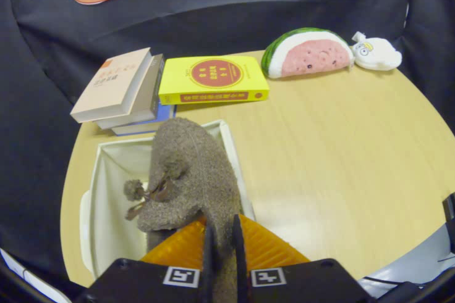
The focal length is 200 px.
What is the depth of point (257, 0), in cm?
57.5
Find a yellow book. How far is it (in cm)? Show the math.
Location: (200, 78)
Endpoints: (160, 81), (264, 77)
Span in the image = √((264 - 160)² + (81 - 77)²) = 104 px
Real span ≈ 26.3 cm
Depth = focal length · real span / span in the image = 200 · 26.3 / 104 = 50.6 cm
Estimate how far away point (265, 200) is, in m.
0.331
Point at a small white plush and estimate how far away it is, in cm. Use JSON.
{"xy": [376, 55], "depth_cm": 49.1}
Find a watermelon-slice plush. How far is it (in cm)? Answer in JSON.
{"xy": [310, 50], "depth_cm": 47.7}
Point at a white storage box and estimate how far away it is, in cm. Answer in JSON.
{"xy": [112, 237], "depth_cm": 20.8}
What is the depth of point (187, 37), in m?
0.656
